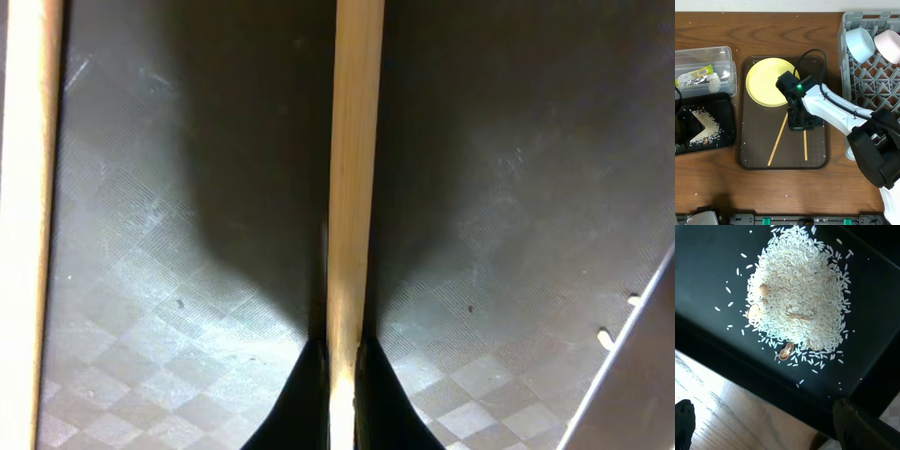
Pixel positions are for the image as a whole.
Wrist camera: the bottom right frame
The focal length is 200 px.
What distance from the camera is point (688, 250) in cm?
18.5

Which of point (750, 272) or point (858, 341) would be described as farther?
point (858, 341)

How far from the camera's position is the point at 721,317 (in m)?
0.200

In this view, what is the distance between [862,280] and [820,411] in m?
0.146

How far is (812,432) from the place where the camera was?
24.3 centimetres

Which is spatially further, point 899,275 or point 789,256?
point 899,275

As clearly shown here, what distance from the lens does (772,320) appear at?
206 millimetres

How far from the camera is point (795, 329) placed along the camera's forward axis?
0.688 feet

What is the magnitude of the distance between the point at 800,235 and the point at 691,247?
106mm

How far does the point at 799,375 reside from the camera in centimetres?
22.4

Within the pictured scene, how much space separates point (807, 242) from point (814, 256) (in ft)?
0.049

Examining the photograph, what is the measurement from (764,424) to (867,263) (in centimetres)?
20.4

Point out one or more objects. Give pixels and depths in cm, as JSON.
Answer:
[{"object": "black tray", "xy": [686, 281], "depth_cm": 19.0}]

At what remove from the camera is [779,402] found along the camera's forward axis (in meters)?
0.192

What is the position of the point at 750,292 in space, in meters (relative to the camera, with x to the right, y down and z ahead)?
(-0.037, -0.045, 0.198)

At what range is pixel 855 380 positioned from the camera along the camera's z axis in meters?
0.234

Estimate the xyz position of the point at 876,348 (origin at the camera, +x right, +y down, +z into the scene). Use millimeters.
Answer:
(94, 12, 230)

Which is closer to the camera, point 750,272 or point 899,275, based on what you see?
point 750,272
